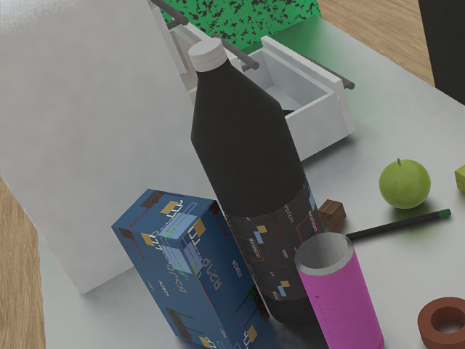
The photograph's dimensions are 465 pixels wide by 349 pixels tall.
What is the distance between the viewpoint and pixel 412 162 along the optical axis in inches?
29.63

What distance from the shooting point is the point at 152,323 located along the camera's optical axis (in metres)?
0.765

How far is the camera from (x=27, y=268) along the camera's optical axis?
96.87 inches

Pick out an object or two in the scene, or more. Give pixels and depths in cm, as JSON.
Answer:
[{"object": "bottle", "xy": [255, 178], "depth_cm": 57.6}, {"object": "box", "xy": [192, 268], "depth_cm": 60.3}]

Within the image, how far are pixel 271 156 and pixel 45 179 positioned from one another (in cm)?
32.4

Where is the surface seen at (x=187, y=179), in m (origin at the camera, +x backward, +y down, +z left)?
(-0.840, 0.007, 0.059)

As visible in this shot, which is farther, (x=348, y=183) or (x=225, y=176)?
(x=348, y=183)

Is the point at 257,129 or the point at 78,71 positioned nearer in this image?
the point at 257,129

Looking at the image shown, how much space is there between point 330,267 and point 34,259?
2139 millimetres

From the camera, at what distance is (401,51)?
280.1cm

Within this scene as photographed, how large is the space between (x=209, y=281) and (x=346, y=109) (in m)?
0.383

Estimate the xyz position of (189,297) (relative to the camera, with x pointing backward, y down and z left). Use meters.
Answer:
(-0.647, 0.123, 0.042)

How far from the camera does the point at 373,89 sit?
101.8cm

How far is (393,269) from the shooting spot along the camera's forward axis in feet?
2.304

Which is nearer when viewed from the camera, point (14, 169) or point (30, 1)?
point (30, 1)

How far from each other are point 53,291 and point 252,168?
1.446 feet

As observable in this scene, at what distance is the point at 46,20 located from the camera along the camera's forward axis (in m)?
0.694

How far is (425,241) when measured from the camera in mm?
718
